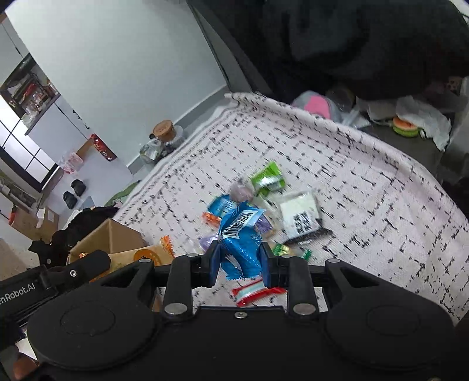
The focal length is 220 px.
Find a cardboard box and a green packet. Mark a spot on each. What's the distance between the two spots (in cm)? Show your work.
Cardboard box: at (111, 237), depth ≈ 30.0 cm
Green packet: at (269, 179), depth ≈ 32.8 cm
Offset across the image ≈ 26.5 cm
Depth offset = 32.8 - 30.0 = 2.8 cm
Straight-line distance = sqrt(offset across the image^2 + depth offset^2) = sqrt(26.5^2 + 2.8^2) = 26.6 cm
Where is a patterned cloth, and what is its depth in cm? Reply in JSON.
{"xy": [394, 224], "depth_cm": 23.8}
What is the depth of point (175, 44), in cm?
108.5
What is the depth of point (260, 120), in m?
0.442
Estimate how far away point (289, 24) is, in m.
0.289
